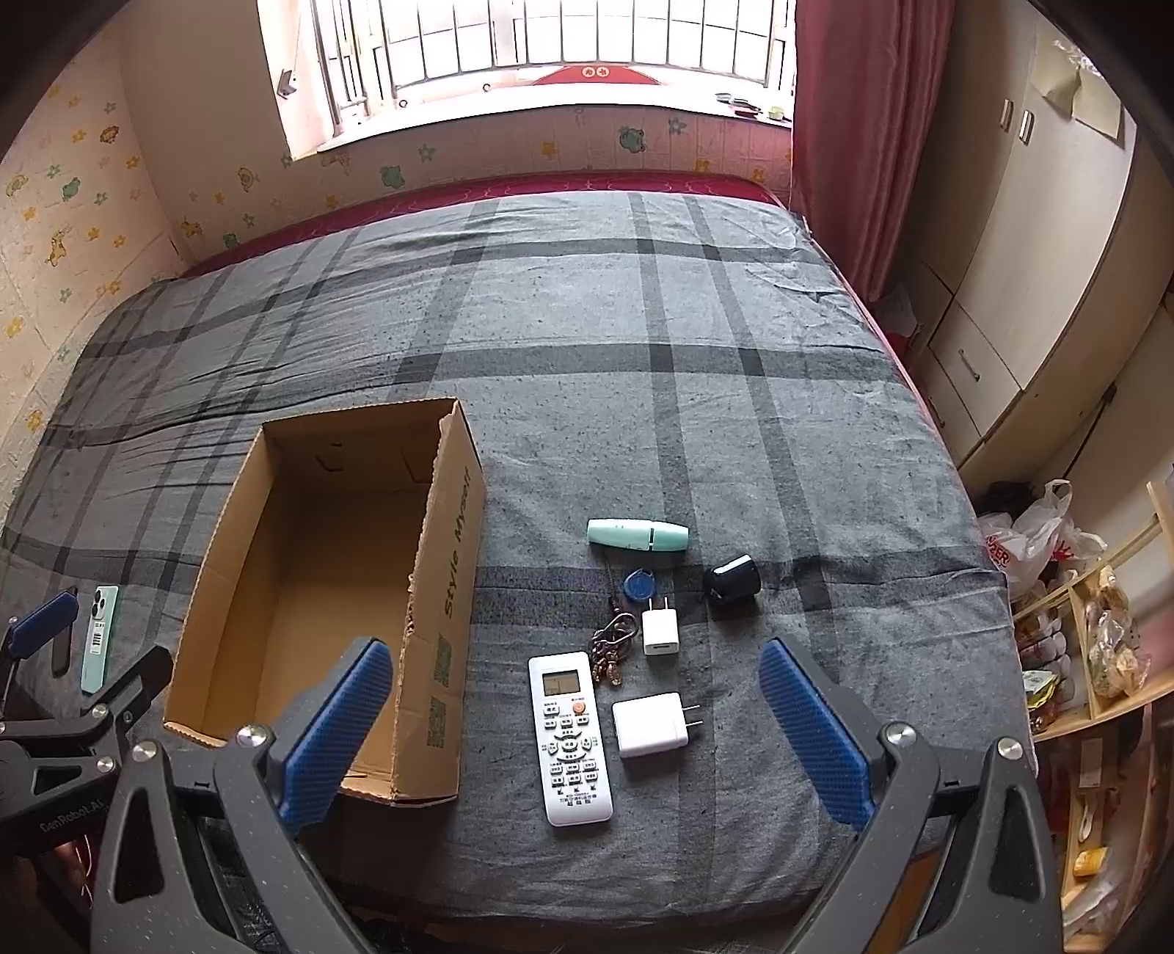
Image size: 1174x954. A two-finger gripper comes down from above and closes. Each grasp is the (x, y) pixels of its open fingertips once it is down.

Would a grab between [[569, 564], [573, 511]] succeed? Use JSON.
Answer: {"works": false, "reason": "misses"}

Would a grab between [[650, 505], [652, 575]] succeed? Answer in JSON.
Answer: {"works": true}

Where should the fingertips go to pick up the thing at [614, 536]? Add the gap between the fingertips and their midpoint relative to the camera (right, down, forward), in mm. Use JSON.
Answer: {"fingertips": [[641, 512], [641, 566]], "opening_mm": 52, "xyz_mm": [54, 25, 388]}

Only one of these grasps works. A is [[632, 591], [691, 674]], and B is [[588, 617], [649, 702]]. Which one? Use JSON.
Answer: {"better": "A", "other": "misses"}

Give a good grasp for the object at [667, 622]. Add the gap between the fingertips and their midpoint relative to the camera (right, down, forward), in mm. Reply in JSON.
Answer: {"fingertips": [[630, 633], [688, 630]], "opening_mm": 47, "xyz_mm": [63, 96, 344]}

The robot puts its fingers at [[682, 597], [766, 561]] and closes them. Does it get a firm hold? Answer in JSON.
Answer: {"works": true}

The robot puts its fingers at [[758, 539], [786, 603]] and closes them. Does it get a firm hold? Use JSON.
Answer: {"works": false, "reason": "misses"}

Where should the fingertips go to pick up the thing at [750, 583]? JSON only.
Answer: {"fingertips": [[718, 560], [740, 613]]}

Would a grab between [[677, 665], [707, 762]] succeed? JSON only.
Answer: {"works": false, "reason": "slips"}

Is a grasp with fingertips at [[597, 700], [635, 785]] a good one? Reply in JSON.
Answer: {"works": false, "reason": "slips"}

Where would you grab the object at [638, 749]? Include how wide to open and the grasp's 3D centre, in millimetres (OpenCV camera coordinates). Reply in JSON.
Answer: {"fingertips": [[601, 734], [694, 716]], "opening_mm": 70, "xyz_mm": [52, 160, 304]}

